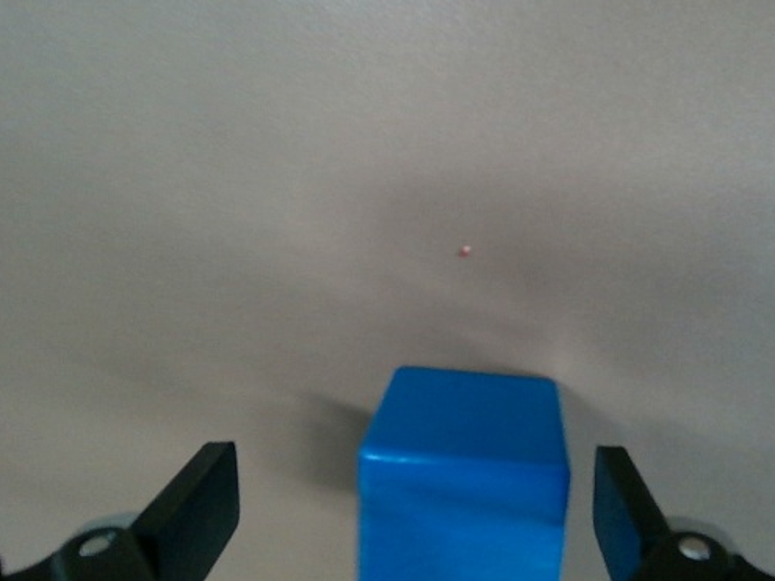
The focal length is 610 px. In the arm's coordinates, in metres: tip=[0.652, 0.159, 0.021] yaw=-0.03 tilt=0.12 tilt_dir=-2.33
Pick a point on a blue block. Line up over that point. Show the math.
Blue block: at (464, 465)
Going straight down, the gripper lands at: (422, 461)
Error right in the image: about 0.013 m
Error up in the image: about 0.011 m
Image right, in the arm's axes = (cos(yaw), sin(yaw)) = (cos(-0.03), sin(-0.03)) = (1.000, -0.030)
Image up, in the arm's axes = (-sin(yaw), cos(yaw)) = (0.030, 1.000)
Move = error right * image right + error up * image up = 0.013 * (1.000, -0.030) + 0.011 * (0.030, 1.000) = (0.013, 0.011) m
Goal = tip + move = (0.652, 0.159) + (0.013, 0.011) = (0.665, 0.170) m
Distance to move = sqrt(0.013^2 + 0.011^2) = 0.017 m
Lined up before moving (within 0.02 m)? 0.017 < 0.02, so yes
